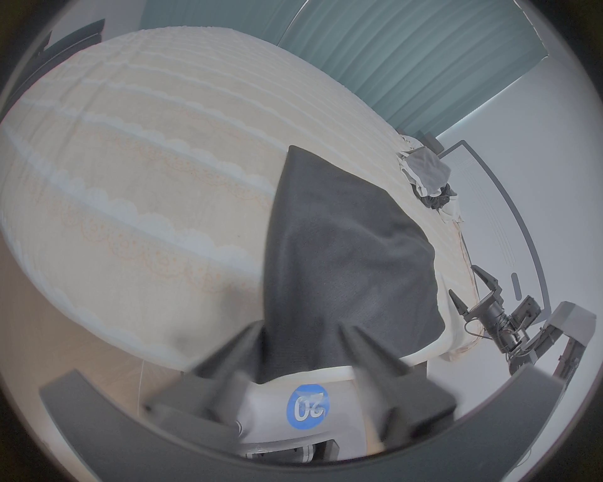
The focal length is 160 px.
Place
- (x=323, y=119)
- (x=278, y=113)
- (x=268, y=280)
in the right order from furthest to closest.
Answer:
1. (x=323, y=119)
2. (x=278, y=113)
3. (x=268, y=280)

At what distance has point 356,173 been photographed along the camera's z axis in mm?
258

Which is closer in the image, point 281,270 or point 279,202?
point 281,270

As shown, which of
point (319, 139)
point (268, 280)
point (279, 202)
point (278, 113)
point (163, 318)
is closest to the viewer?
point (163, 318)

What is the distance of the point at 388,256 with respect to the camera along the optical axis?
0.559ft

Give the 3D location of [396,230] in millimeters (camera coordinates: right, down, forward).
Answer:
(133, -14, 209)

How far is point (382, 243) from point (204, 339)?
18.5cm

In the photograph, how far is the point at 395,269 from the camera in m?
0.175

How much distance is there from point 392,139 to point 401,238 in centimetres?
79.2

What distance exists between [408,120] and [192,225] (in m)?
1.982

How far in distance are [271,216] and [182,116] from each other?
151 mm

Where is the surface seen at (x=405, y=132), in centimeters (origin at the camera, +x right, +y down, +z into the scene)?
(108.8, -113.1, 131.7)

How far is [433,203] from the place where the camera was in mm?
520

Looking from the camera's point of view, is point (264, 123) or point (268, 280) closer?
point (268, 280)

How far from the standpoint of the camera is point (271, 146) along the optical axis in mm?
173

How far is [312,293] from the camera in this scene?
0.118 m

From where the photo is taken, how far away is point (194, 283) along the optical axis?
0.283ft

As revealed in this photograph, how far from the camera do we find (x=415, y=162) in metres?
0.473

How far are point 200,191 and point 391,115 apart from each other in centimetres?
186.6

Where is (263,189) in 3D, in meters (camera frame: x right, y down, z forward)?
(-0.034, -0.047, 0.143)

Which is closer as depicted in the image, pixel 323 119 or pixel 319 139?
pixel 319 139

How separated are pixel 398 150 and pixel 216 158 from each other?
0.796 meters

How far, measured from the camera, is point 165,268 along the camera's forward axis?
8.0cm
